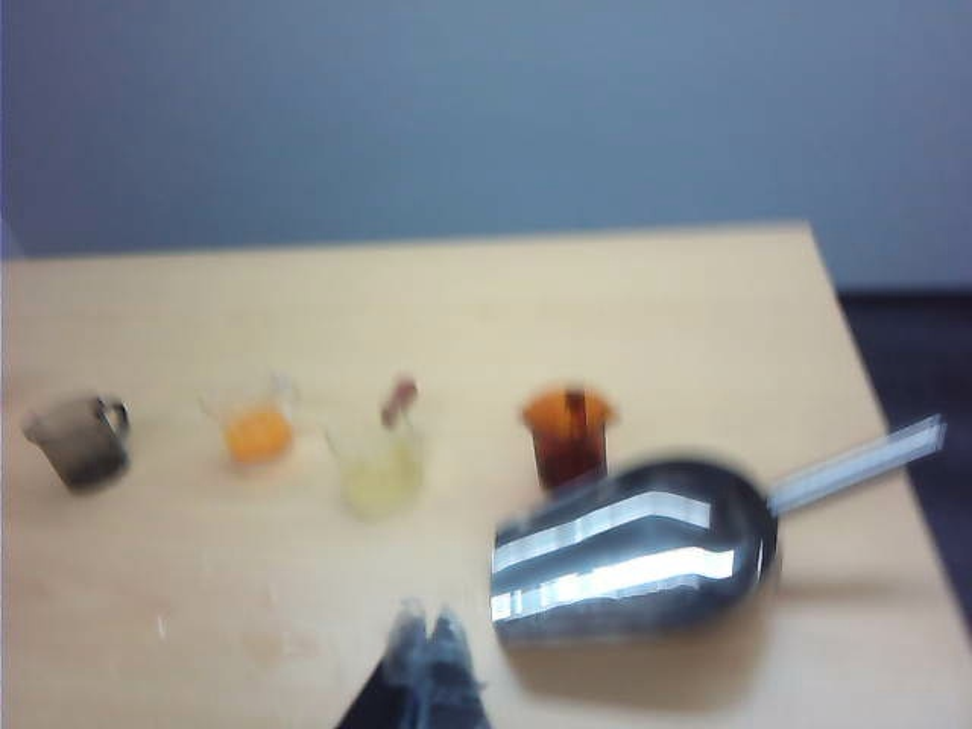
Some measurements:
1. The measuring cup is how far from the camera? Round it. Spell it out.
fifty-seven centimetres
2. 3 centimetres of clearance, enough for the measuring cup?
nope
